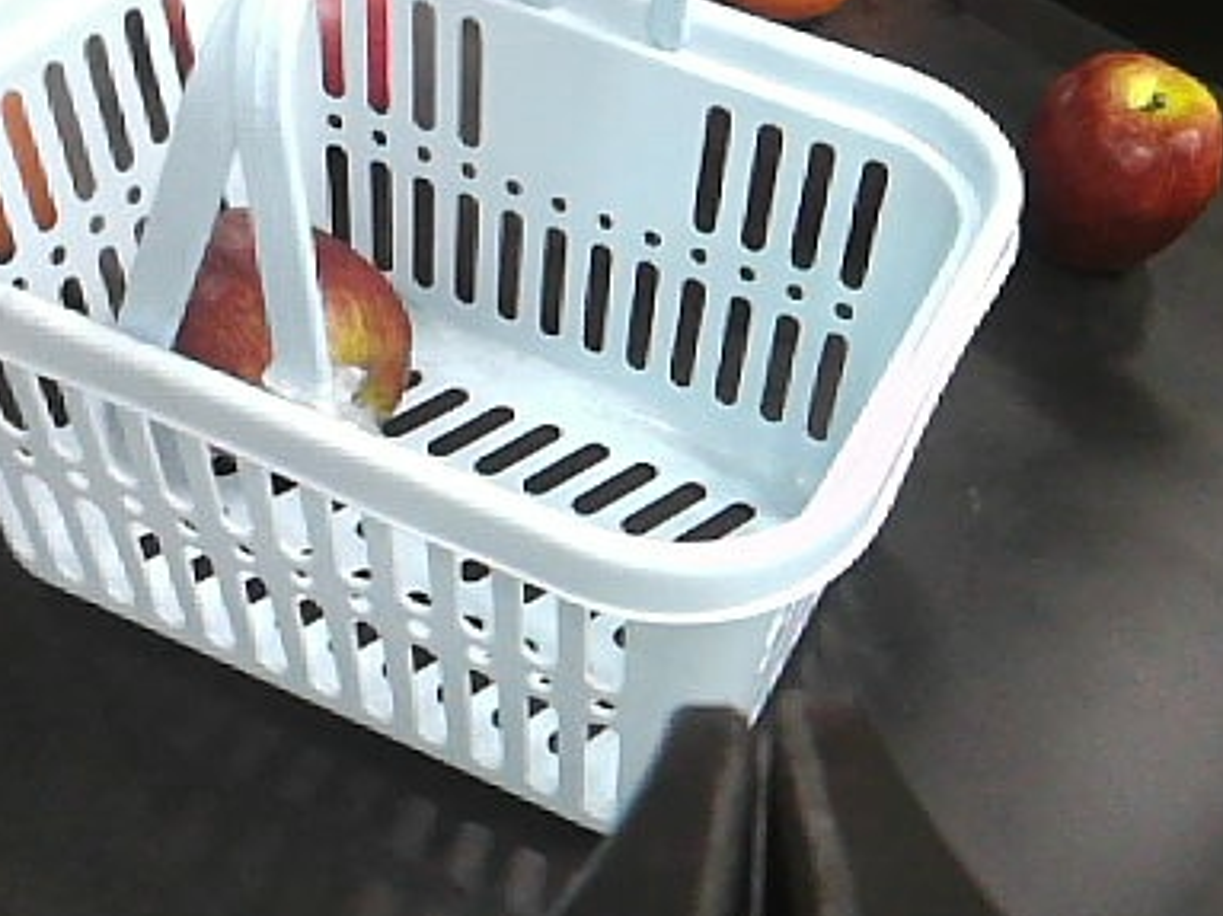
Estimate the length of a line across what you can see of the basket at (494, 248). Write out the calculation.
Physical span ≈ 25.2 cm
Edges: (43, 576), (797, 29)
Span in the image = sqrt((797 - 43)^2 + (576 - 29)^2) = 932 px
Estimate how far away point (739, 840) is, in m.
0.09
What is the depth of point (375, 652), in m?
0.42
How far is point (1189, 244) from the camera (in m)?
0.64
